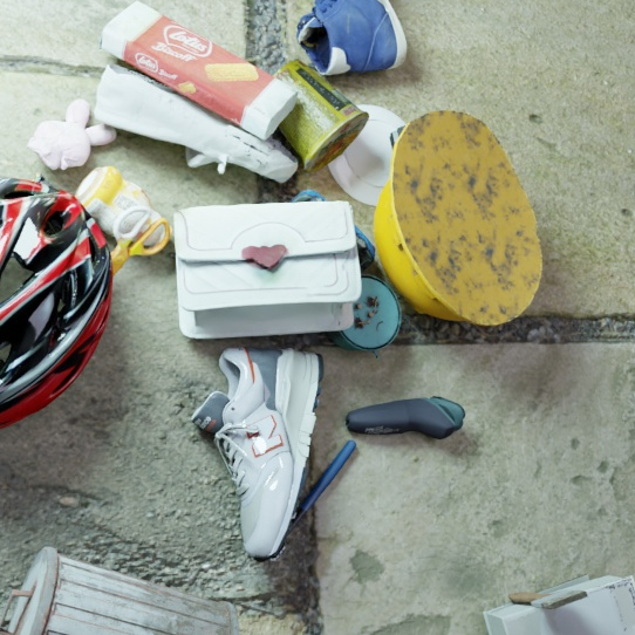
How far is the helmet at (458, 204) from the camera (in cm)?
127.0
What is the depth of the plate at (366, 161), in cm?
133.9
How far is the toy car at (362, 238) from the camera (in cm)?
126.6
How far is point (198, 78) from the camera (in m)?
1.20
